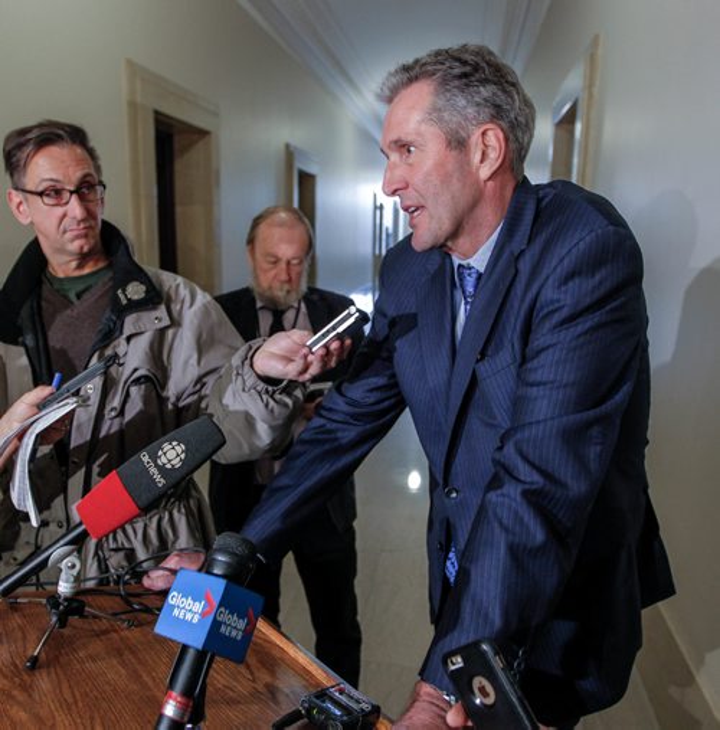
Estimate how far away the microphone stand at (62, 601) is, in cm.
100.0
